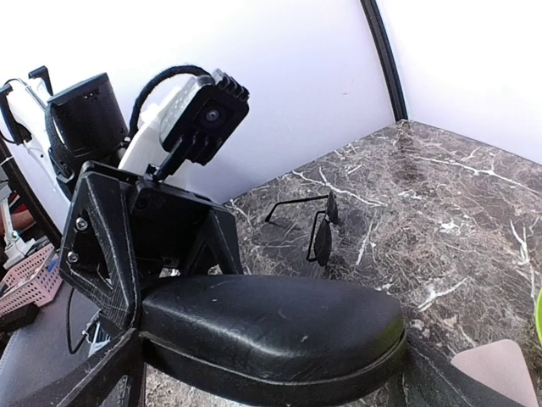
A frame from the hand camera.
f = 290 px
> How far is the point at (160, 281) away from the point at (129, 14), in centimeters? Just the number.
64.8
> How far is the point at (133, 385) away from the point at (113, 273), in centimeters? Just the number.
4.7
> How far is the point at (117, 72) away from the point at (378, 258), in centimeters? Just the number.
63.3
